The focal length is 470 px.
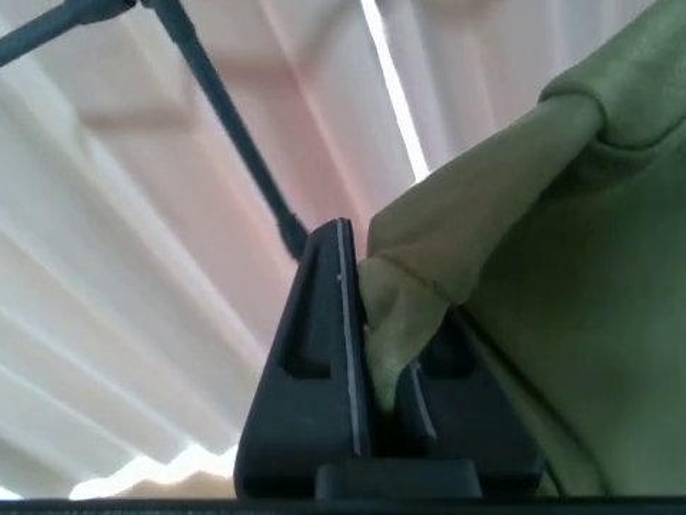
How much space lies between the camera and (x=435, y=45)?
1.850ft

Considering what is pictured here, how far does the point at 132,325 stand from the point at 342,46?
672 mm

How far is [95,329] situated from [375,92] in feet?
2.37

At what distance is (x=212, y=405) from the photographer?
3.727ft

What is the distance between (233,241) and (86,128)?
0.28 metres

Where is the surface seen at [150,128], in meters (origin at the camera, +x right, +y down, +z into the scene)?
(-0.265, -0.178, 0.635)

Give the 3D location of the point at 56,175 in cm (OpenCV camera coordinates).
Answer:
(-42.8, -12.3, 68.0)

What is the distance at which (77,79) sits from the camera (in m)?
0.57

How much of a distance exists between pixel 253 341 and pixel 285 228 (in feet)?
1.53

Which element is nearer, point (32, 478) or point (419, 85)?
point (419, 85)

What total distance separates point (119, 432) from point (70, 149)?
0.86 m

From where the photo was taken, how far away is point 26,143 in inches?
25.24

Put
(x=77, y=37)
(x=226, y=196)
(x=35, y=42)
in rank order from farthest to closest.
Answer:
(x=226, y=196), (x=77, y=37), (x=35, y=42)

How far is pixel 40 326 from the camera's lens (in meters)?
0.91

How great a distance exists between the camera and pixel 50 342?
942 mm

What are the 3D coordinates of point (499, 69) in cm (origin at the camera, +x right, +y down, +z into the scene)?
(20.1, -24.3, 61.1)

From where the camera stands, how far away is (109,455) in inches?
51.24

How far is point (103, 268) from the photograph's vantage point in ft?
2.66

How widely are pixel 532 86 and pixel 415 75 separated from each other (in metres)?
0.17

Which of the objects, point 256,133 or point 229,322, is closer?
point 256,133

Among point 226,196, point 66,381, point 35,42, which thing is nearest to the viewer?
point 35,42

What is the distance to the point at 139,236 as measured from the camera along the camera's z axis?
30.34 inches
